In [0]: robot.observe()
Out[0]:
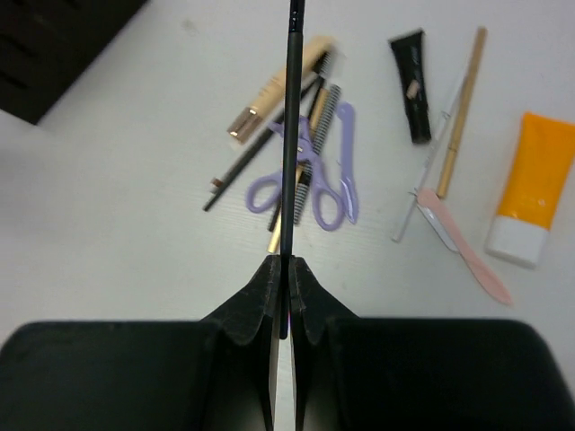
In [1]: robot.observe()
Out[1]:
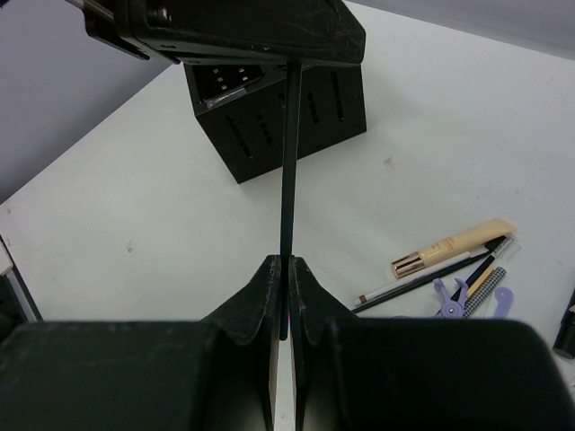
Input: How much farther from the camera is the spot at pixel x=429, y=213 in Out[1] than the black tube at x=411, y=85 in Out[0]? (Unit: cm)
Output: 9.1 cm.
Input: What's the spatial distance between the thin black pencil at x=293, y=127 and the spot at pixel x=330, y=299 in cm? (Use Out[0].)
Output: About 7.3 cm.
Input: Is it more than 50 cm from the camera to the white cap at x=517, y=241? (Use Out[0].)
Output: No.
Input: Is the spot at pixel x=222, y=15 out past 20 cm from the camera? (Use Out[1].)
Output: No.
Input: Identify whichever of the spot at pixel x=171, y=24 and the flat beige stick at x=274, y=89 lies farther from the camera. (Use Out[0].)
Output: The spot at pixel x=171, y=24.
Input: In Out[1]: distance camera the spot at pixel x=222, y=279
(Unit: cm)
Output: About 41.3 cm.
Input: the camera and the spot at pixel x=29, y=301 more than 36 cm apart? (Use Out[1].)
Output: Yes.
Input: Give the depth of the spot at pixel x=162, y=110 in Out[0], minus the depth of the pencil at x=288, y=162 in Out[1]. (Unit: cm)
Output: 22.2 cm.
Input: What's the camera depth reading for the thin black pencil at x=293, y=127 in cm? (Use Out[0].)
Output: About 13.9 cm.
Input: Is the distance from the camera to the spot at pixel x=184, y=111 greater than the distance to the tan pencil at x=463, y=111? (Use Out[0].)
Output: Yes.
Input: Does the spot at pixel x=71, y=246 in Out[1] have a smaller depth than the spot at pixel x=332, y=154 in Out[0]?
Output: No.
